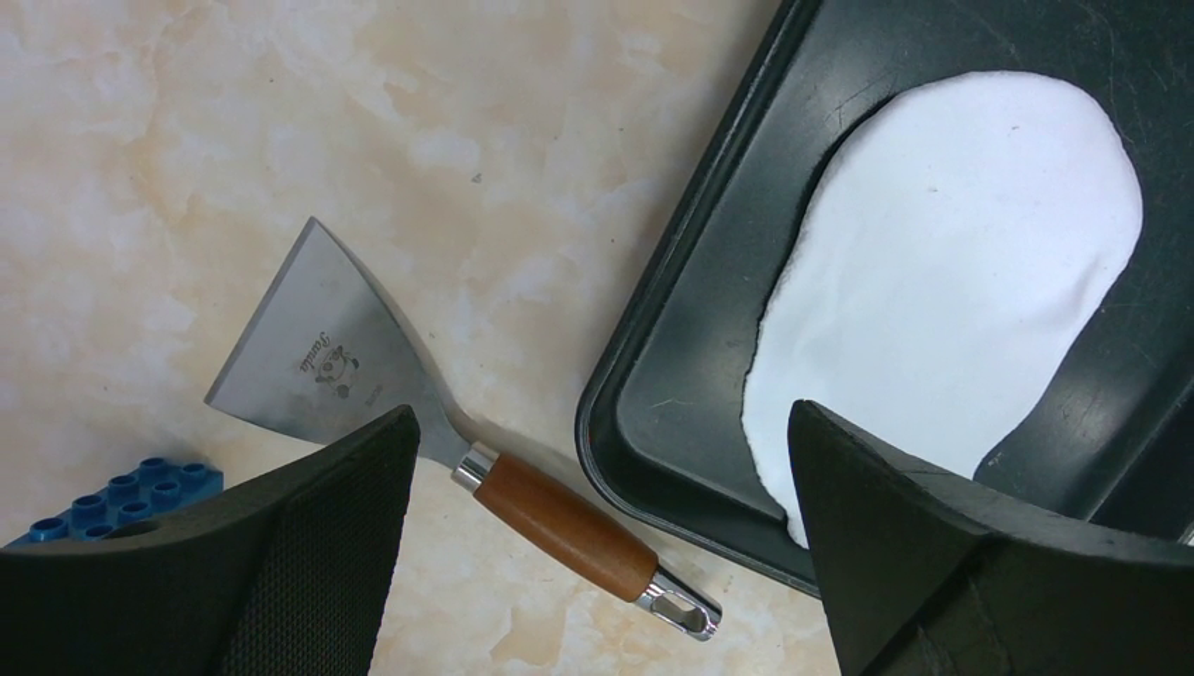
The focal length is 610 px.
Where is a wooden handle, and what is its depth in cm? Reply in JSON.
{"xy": [569, 528], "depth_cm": 23.4}
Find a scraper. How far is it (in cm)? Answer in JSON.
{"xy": [321, 369], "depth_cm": 24.2}
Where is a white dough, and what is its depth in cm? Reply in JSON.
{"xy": [972, 226], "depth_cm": 22.5}
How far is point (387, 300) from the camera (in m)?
0.239
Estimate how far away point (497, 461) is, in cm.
23.9
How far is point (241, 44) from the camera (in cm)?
21.7
